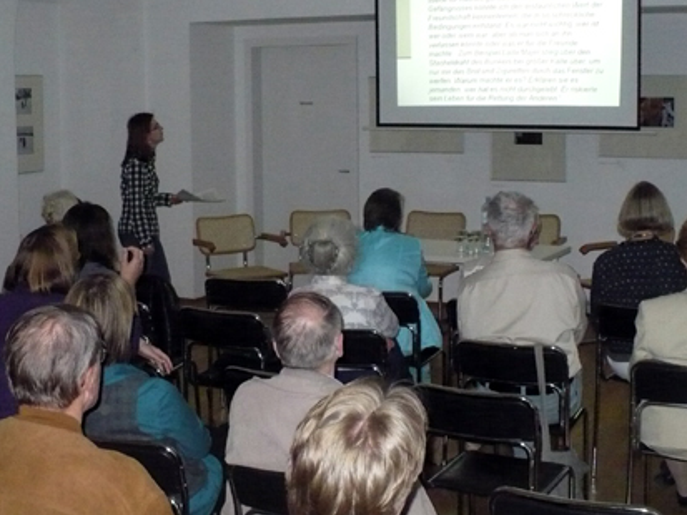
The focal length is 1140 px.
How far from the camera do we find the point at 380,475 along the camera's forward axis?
188cm

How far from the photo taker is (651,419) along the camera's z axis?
4444 millimetres

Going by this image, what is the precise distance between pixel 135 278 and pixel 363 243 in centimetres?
126

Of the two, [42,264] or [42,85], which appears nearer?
[42,264]

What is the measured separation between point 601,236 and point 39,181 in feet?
15.4

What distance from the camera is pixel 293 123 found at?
33.6ft

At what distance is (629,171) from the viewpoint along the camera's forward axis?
8986mm

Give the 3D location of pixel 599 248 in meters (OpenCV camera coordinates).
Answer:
(1.69, -0.06, 7.60)

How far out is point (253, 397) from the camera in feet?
10.7

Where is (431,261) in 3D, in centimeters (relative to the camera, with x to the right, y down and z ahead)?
(53, 3, 694)

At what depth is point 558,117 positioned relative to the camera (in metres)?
8.39

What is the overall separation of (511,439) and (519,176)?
5699 mm

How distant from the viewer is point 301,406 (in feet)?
10.4

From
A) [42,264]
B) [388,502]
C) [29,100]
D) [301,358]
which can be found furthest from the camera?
[29,100]

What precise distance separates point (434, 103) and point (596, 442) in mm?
3872

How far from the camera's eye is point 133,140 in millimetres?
7738

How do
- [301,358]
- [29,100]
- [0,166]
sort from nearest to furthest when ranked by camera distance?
[301,358] → [0,166] → [29,100]

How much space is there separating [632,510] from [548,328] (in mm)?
2024

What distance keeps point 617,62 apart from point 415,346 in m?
3.55

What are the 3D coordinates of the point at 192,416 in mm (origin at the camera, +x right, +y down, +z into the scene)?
(-469, 492, 3525)

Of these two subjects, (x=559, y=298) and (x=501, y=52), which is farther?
(x=501, y=52)

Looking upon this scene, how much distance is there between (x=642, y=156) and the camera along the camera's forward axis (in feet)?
29.3

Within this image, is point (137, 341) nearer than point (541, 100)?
Yes
